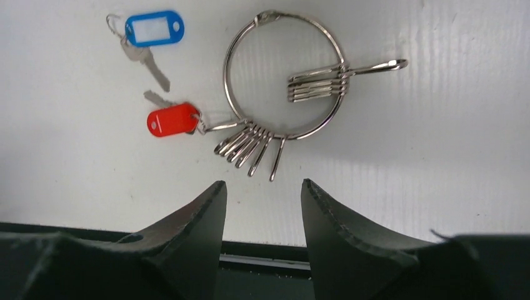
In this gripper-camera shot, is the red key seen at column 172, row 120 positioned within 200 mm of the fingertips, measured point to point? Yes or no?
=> yes
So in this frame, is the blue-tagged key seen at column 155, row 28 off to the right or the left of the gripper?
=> left
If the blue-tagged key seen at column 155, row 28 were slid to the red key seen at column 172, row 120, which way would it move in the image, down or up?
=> down
